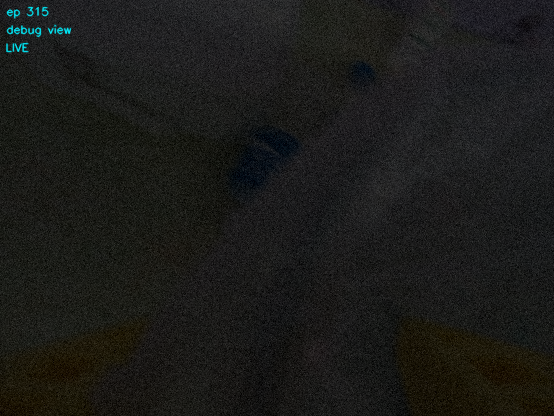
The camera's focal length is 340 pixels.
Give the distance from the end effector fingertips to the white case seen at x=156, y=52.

0.285 m

